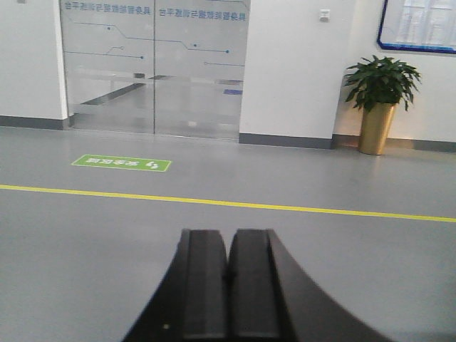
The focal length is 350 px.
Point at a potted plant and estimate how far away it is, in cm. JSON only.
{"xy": [382, 82], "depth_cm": 326.9}
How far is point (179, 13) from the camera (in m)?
3.402
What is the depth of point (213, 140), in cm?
364.1
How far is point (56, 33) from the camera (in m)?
3.465
